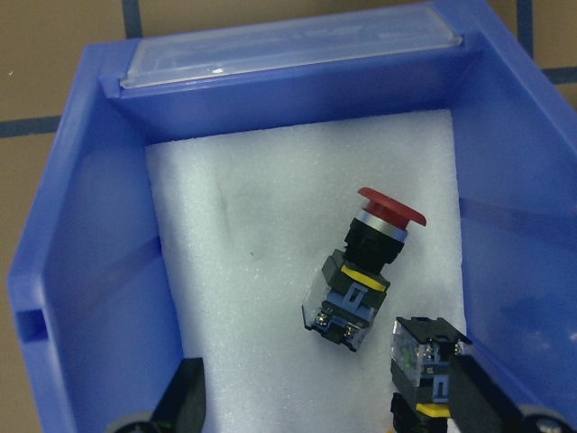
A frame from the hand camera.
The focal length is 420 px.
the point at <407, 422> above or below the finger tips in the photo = below
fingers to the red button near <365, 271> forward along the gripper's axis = 51mm
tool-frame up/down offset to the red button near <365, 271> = 26mm up
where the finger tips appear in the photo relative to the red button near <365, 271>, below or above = below
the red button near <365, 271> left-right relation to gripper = right
